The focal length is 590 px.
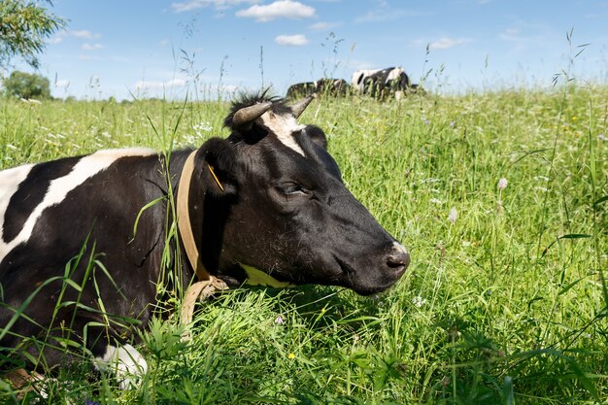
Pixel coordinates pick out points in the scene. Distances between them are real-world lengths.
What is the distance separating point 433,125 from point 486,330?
3554mm

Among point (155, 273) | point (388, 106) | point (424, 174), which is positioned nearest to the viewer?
point (155, 273)

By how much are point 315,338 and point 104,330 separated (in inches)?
42.4

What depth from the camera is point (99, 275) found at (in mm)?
3148

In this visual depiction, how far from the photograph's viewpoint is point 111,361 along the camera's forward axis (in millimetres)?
2490

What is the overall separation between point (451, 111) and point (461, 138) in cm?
175

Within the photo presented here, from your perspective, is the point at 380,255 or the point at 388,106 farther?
the point at 388,106

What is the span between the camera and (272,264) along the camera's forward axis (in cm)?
322

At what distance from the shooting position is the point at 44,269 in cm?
314

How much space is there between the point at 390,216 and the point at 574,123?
511 centimetres

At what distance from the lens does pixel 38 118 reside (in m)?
7.15

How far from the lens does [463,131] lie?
20.7ft

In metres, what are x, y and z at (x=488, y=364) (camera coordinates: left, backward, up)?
(-0.76, -2.44, -0.67)

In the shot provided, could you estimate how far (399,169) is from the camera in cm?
515

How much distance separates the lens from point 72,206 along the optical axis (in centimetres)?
343

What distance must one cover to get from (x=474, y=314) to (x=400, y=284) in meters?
0.44

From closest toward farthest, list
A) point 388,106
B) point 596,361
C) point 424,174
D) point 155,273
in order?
point 596,361 → point 155,273 → point 424,174 → point 388,106

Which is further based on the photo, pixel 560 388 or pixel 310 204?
pixel 310 204

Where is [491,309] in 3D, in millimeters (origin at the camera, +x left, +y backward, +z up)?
(-1026, -3213, -583)

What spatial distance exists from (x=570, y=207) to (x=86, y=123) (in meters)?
5.79

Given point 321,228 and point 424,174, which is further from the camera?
point 424,174

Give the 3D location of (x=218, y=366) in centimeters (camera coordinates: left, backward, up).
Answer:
(36, -245, -68)

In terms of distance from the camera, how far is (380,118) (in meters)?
6.86
